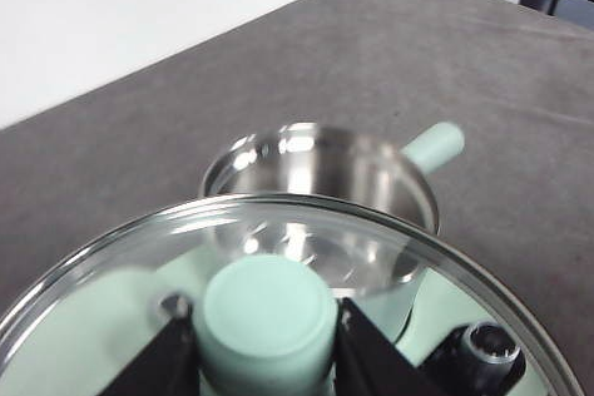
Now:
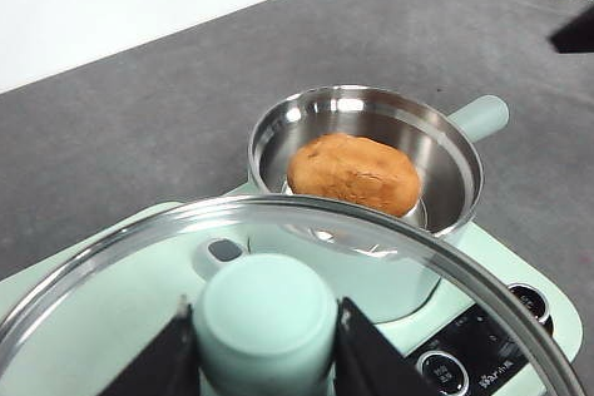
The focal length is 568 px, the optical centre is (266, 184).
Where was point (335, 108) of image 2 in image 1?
[284, 150]
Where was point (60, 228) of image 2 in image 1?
[12, 293]
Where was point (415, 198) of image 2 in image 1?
hidden
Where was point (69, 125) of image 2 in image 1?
[19, 181]
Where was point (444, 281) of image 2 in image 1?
[413, 318]
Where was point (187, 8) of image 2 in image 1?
[137, 49]
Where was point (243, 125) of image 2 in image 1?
[201, 166]
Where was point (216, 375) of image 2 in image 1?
on the gripper
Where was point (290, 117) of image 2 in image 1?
[241, 160]
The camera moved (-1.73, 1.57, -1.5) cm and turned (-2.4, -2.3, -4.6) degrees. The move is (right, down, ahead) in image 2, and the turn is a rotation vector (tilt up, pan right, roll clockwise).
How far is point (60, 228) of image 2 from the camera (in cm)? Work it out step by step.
Match in image 1: (12, 293)
Lens distortion: small
With the camera's turn undone = (12, 293) rotated by (2.4, 2.3, 4.6) degrees = (34, 248)
Parallax in x = 34 − 60 = -26 px
Pixels from centre = 34 − 266 = -232 px
Depth = (focal length × move right − pixels from centre × move ahead) ÷ parallax = (568 × (-1.73) − (-232) × (-1.5)) ÷ (-26) = (-982.64 − 348) ÷ (-26) = -1330.64 ÷ (-26) = 51.2 cm
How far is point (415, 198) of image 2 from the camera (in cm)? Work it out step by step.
Match in image 1: hidden, so can't triangulate
Depth ≈ 39.1 cm
